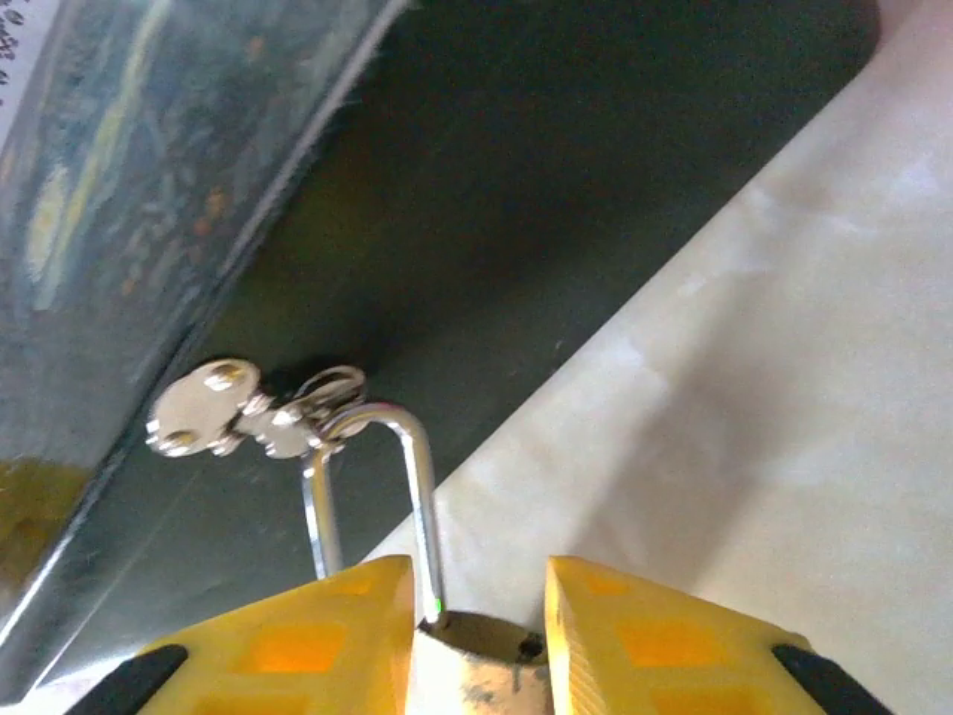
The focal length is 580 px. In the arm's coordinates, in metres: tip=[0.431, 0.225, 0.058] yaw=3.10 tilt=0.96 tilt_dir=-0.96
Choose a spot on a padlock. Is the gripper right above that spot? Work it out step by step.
Padlock: pixel (477, 678)
Spot straight below the gripper: (615, 560)
Offset right in the image: about -0.019 m
Offset up in the image: about -0.021 m
Image right, in the arm's axes = (cos(yaw), sin(yaw)) = (cos(3.10), sin(3.10)) = (-0.999, 0.042)
Image up, in the arm's axes = (-sin(yaw), cos(yaw)) = (-0.042, -0.999)
Move = offset right * image right + offset up * image up = -0.019 * (-0.999, 0.042) + (-0.021) * (-0.042, -0.999) = (0.020, 0.020) m
Target = tip + move = (0.431, 0.225) + (0.020, 0.020) = (0.451, 0.245) m
Distance to move = sqrt(0.020^2 + 0.020^2) = 0.028 m
Lined up (within 0.02 m)? 0.028 >= 0.02, so no
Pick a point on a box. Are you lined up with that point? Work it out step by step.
Box: pixel (566, 179)
Spot straight below the gripper: (615, 560)
Offset right in the image: about 0.022 m (measured parallel to the ground, though from here the point appears left of the landing spot)
Offset up in the image: about 0.061 m
Image right, in the arm's axes = (cos(yaw), sin(yaw)) = (cos(3.10), sin(3.10)) = (-0.999, 0.042)
Image up, in the arm's axes = (-sin(yaw), cos(yaw)) = (-0.042, -0.999)
Move = offset right * image right + offset up * image up = 0.022 * (-0.999, 0.042) + 0.061 * (-0.042, -0.999) = (-0.025, -0.060) m
Target = tip + move = (0.431, 0.225) + (-0.025, -0.060) = (0.406, 0.165) m
Distance to move = sqrt((-0.025)^2 + (-0.060)^2) = 0.065 m
Lined up (within 0.02 m)? 0.065 >= 0.02, so no
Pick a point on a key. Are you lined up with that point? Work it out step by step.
Key: pixel (201, 413)
Spot straight below the gripper: (615, 560)
Offset right in the image: about -0.026 m
Offset up in the image: about 0.026 m
Image right, in the arm's axes = (cos(yaw), sin(yaw)) = (cos(3.10), sin(3.10)) = (-0.999, 0.042)
Image up, in the arm's axes = (-sin(yaw), cos(yaw)) = (-0.042, -0.999)
Move = offset right * image right + offset up * image up = -0.026 * (-0.999, 0.042) + 0.026 * (-0.042, -0.999) = (0.025, -0.027) m
Target = tip + move = (0.431, 0.225) + (0.025, -0.027) = (0.456, 0.198) m
Distance to move = sqrt(0.025^2 + (-0.027)^2) = 0.037 m
Lined up (within 0.02 m)? 0.037 >= 0.02, so no
